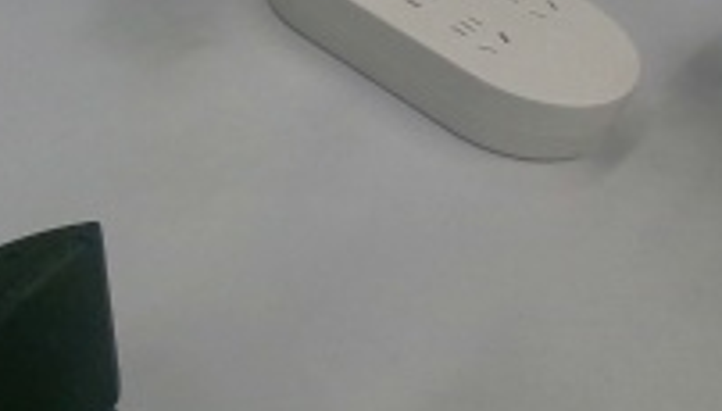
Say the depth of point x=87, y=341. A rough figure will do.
8 centimetres
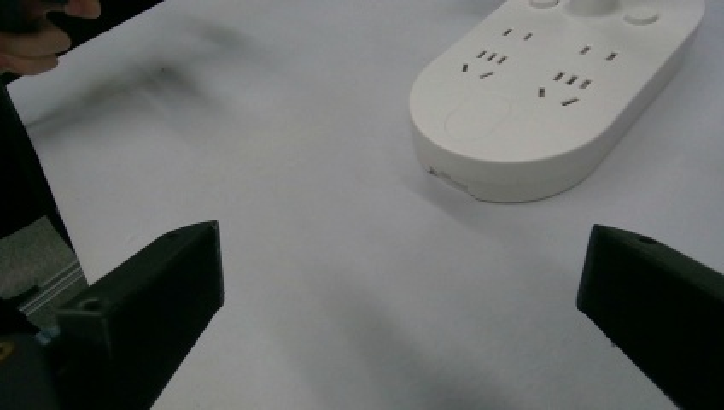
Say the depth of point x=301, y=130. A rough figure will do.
25 centimetres
